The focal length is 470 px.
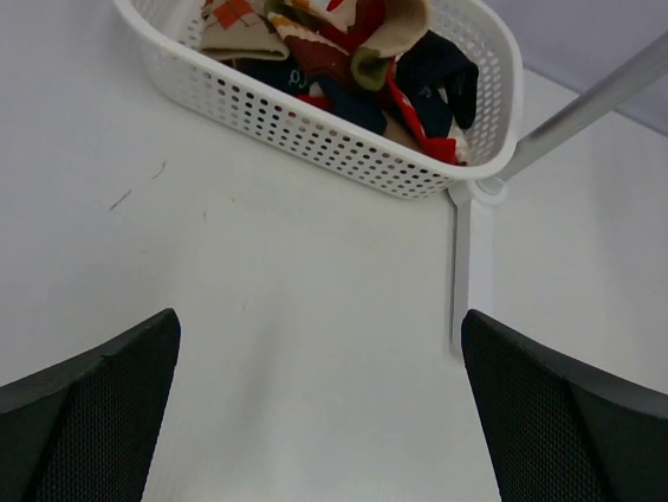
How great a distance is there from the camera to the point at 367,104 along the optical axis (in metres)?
0.379

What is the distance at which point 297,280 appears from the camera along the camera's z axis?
379mm

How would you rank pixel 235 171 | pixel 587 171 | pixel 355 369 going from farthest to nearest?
pixel 587 171 > pixel 235 171 > pixel 355 369

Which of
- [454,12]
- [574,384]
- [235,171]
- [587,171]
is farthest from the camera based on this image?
[587,171]

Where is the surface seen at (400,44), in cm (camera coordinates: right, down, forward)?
(5.3, -16.5, 37.5)

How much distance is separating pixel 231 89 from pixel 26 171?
0.538 ft

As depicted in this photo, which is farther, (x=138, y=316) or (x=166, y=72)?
(x=166, y=72)

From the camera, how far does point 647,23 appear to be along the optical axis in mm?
570

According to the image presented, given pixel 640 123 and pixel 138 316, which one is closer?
pixel 138 316

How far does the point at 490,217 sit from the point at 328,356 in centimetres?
21.5

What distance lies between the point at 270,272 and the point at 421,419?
16.8cm

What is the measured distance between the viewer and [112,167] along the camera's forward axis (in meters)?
0.367

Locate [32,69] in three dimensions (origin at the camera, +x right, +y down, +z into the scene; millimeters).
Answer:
(-247, -148, 379)

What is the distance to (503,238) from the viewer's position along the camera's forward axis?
475 millimetres

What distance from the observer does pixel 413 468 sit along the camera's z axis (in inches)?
13.66

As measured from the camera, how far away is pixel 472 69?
42.6 centimetres

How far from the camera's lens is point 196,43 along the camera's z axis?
0.440 meters

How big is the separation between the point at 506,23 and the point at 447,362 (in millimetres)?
457

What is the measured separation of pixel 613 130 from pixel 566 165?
0.127 m

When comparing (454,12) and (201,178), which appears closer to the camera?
(201,178)

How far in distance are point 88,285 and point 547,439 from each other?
0.317m

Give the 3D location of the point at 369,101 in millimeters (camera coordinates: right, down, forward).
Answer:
(29, -122, 383)

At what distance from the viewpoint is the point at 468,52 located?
502mm
